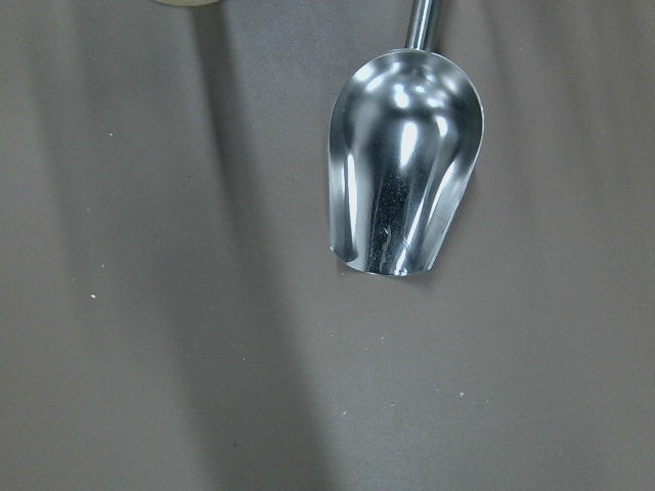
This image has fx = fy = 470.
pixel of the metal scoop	[404, 183]
